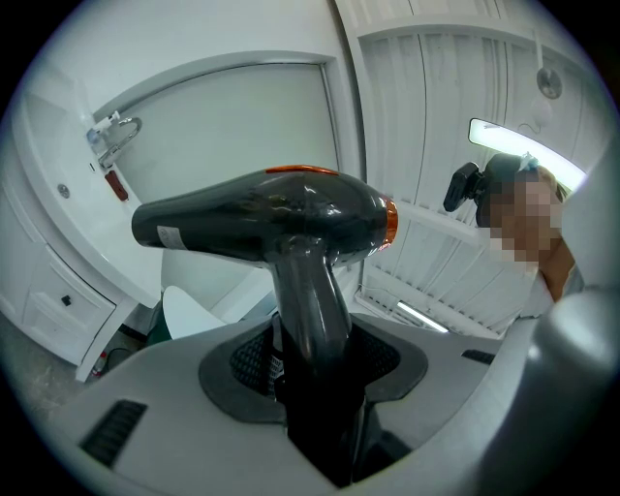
(1) From where the camera sits, does the surface at (x=442, y=303) lie nearer than the surface at (x=334, y=157)? Answer yes or no.
Solution: No.
(2) Nearer to camera: the surface at (x=384, y=271), or the surface at (x=421, y=189)?
Solution: The surface at (x=421, y=189).
(3) Calculate the distance from the surface at (x=417, y=269) to the surface at (x=442, y=303). Roughly is fine. Don't use digits.
Solution: Three feet.
(4) the depth at the surface at (x=417, y=269)? Roughly is fine. Don't use digits.
Solution: Eight feet.
